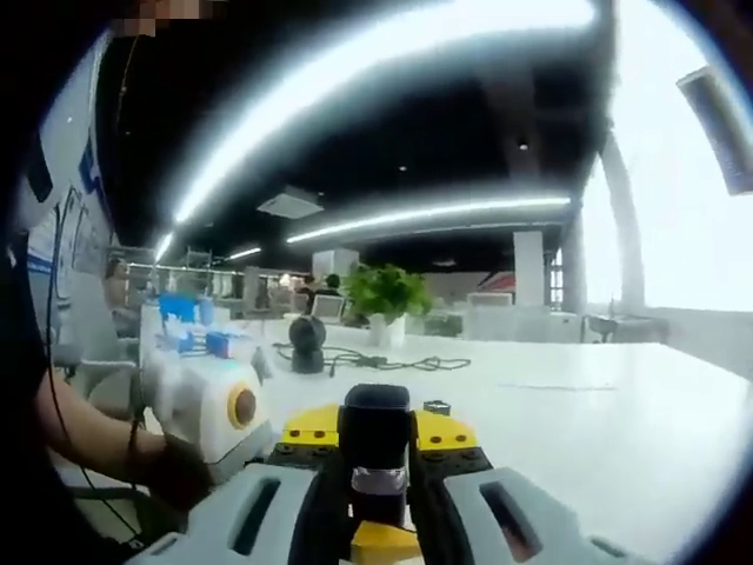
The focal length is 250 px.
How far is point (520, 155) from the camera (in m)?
2.394
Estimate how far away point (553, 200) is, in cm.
309.9
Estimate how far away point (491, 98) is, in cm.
161.4
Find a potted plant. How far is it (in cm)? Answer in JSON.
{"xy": [388, 293], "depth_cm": 87.7}
